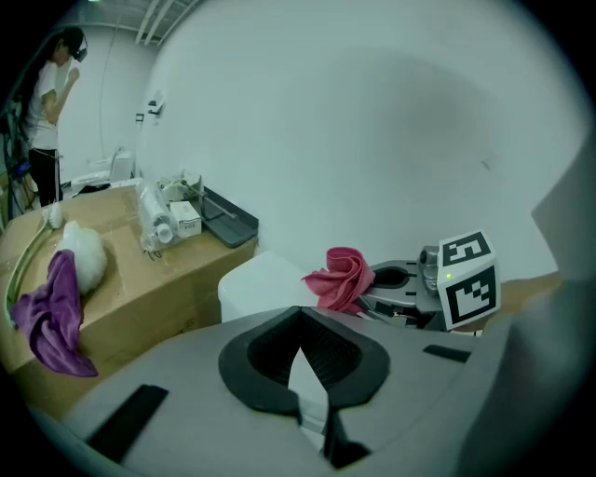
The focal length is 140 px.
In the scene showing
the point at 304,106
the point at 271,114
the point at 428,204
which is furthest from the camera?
the point at 271,114

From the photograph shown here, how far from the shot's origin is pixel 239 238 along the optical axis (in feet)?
1.159

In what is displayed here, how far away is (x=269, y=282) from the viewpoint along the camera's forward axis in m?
0.194

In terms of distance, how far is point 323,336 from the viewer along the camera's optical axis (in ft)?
0.246

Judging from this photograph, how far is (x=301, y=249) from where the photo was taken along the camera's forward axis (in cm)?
34.8

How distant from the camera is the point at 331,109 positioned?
224 mm

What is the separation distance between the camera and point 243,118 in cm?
31.7

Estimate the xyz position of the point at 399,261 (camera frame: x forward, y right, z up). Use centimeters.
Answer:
(19.6, 16.0, -3.8)

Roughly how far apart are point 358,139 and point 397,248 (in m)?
0.225

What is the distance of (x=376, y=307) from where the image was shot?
15.2cm

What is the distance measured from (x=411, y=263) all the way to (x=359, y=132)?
0.247 metres

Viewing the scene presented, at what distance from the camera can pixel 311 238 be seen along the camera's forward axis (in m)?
0.328

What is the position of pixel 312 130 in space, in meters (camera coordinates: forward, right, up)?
(0.256, 0.029, 0.225)

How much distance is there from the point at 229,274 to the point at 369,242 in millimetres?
260

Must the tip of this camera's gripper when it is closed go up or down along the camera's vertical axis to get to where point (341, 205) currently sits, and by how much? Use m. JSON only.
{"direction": "up", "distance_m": 0.119}

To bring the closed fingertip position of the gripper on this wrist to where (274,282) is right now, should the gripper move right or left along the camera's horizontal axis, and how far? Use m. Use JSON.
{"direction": "left", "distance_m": 0.043}

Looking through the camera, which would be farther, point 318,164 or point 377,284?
point 318,164

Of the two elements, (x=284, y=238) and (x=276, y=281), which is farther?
(x=284, y=238)

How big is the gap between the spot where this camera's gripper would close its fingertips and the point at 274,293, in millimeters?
84

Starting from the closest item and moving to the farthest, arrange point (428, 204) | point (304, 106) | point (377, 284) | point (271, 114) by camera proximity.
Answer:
point (377, 284)
point (428, 204)
point (304, 106)
point (271, 114)

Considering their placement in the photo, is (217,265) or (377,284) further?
(217,265)

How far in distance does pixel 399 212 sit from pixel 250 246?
1.211 feet

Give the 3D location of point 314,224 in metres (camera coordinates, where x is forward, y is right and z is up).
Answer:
(0.315, 0.036, 0.028)

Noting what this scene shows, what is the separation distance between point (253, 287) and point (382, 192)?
26.9 centimetres

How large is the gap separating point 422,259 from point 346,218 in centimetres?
16.0

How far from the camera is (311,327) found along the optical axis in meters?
0.087

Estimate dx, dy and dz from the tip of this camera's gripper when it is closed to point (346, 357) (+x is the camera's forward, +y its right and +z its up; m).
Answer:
(-0.053, 0.017, -0.008)
